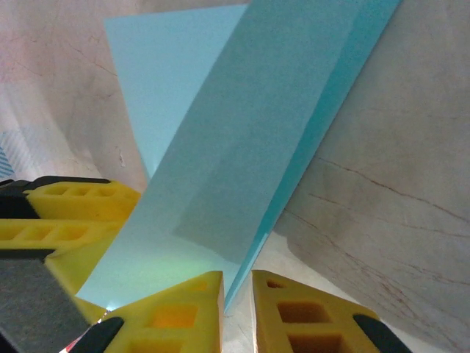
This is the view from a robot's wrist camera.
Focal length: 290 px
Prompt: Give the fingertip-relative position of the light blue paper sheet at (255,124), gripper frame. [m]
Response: right 0.004 metres / up 0.052 metres / forward 0.004 metres

